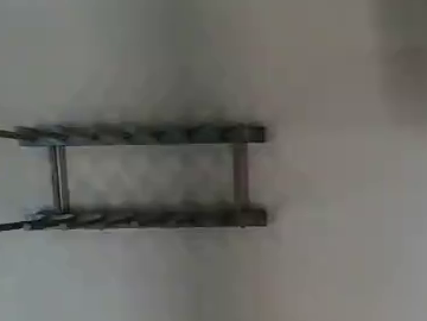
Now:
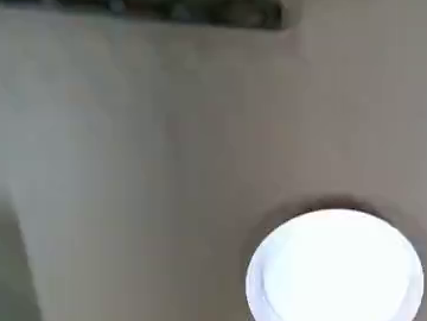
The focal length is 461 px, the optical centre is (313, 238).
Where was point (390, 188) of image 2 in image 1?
[352, 320]
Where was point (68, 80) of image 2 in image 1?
[128, 268]
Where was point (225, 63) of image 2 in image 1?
[232, 248]
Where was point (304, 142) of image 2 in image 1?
[287, 294]
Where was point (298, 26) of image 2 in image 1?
[278, 222]
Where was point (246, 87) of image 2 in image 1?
[246, 261]
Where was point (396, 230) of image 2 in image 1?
out of view
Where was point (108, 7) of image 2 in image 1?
[158, 222]
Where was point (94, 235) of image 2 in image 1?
out of view
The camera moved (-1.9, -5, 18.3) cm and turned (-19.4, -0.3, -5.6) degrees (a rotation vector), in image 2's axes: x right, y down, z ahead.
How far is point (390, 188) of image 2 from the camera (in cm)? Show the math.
Match in image 1: (352, 320)
Lens distortion: small
With the camera's turn undone = (352, 320) rotated by (19.4, 0.3, 5.6) degrees = (354, 166)
Disparity in x = 354 − 390 = -36 px
Pixels from centre = 354 − 313 = 41 px
Depth = (focal length × move right − pixels from centre × move ahead) ÷ disparity = (461 × (-1.9) − 41 × 18.3) ÷ (-36) = (-875.9 − 750.3) ÷ (-36) = -1626.2 ÷ (-36) = 45.2 cm
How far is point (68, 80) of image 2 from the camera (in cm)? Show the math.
Match in image 1: (128, 268)
Lens distortion: small
With the camera's turn undone = (128, 268) rotated by (19.4, 0.3, 5.6) degrees = (129, 90)
Disparity in x = 129 − 68 = 61 px
Pixels from centre = 129 − 313 = -184 px
Depth = (focal length × move right − pixels from centre × move ahead) ÷ disparity = (461 × (-1.9) − (-184) × 18.3) ÷ 61 = (-875.9 − (-3367.2)) ÷ 61 = 2491.3 ÷ 61 = 40.8 cm
